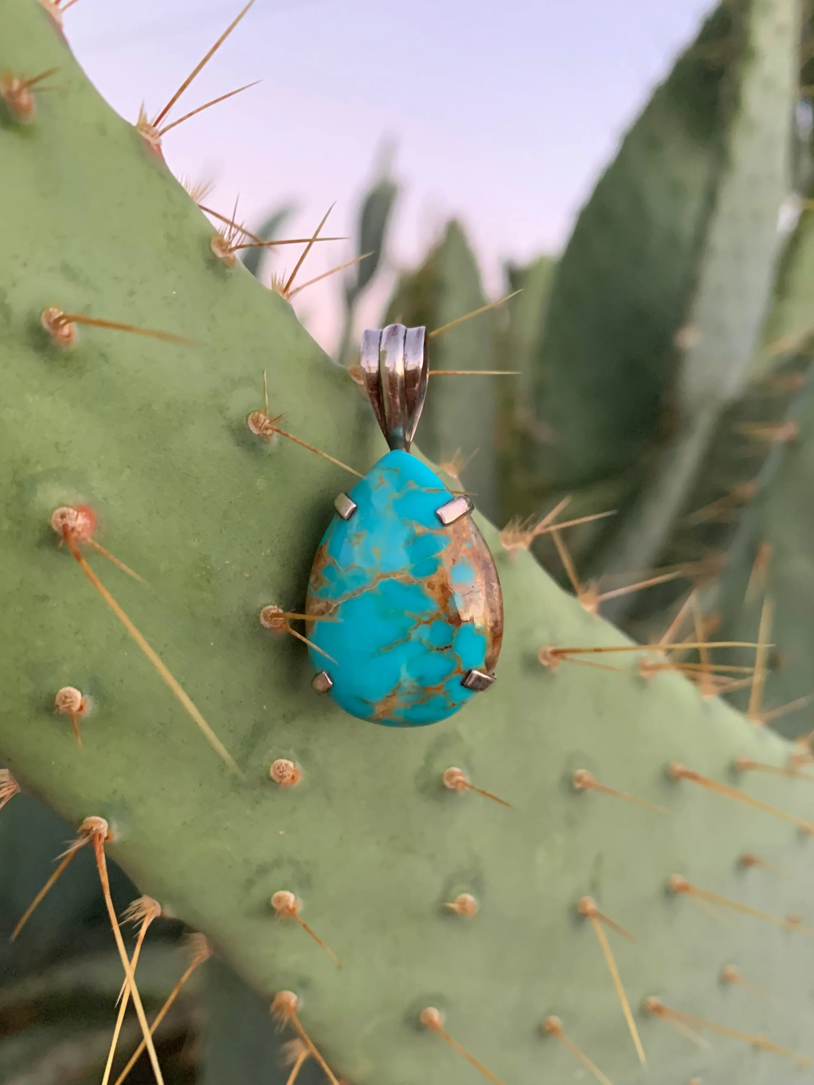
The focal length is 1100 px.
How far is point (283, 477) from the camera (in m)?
0.11
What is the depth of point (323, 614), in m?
0.11
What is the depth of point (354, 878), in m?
0.12
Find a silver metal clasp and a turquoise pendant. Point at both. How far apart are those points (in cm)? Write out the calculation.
Silver metal clasp: pixel (395, 380), depth: about 10.7 cm
Turquoise pendant: pixel (404, 591), depth: about 10.3 cm
Offset in the image plane: about 2.0 cm
Depth offset = 10.7 - 10.3 = 0.4 cm
Total distance = sqrt(offset in the image plane^2 + depth offset^2) = sqrt(2.0^2 + 0.4^2) = 2.0 cm
